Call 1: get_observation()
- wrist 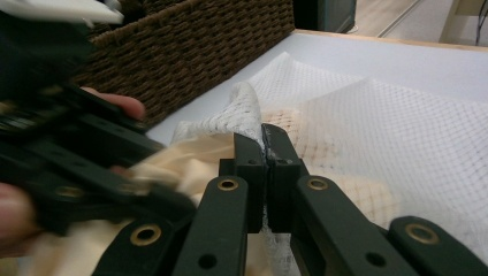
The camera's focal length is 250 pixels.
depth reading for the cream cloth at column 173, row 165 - 123 mm.
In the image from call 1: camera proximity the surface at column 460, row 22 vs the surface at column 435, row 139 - The surface at column 435, row 139.
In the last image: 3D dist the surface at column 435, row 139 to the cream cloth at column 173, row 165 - 233 mm.
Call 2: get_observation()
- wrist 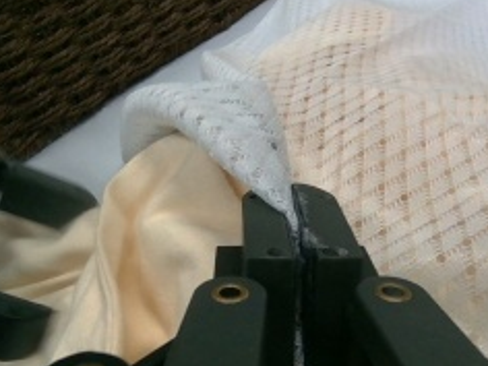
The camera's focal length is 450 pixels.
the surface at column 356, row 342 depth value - 73 mm.
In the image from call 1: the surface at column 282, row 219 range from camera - 81 mm.
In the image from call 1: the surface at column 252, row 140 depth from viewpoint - 97 mm.
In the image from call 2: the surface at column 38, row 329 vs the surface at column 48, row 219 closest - The surface at column 38, row 329.
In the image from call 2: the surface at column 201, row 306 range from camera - 68 mm.
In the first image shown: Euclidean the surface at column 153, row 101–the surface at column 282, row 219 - 273 mm.
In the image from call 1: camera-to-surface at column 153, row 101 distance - 313 mm.
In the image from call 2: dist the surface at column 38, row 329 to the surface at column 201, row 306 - 123 mm.
